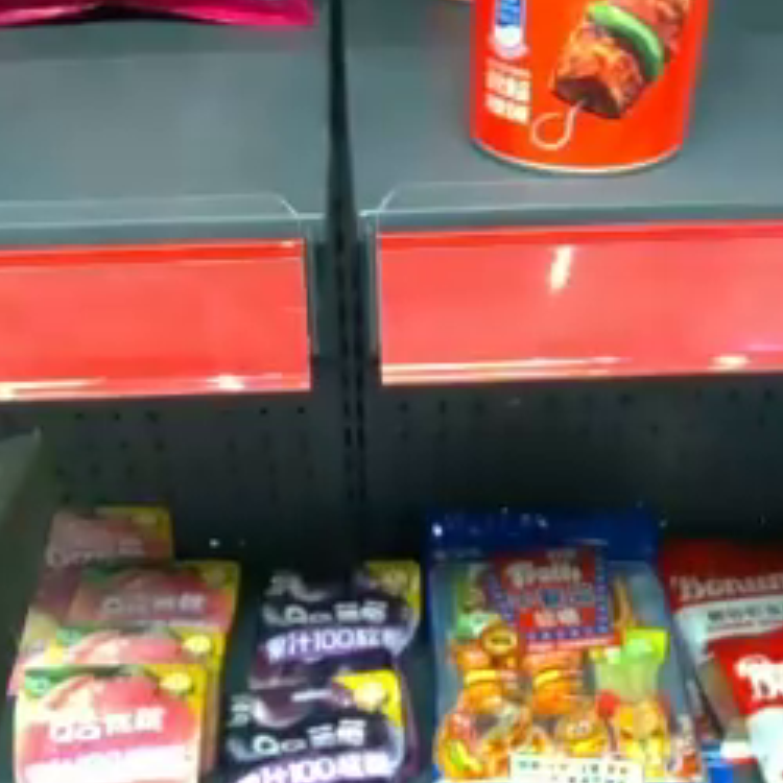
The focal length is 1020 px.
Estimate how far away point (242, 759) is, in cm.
62.4
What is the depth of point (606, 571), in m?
0.702
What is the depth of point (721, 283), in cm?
27.4
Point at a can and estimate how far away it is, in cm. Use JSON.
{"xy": [587, 4], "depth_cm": 26.5}
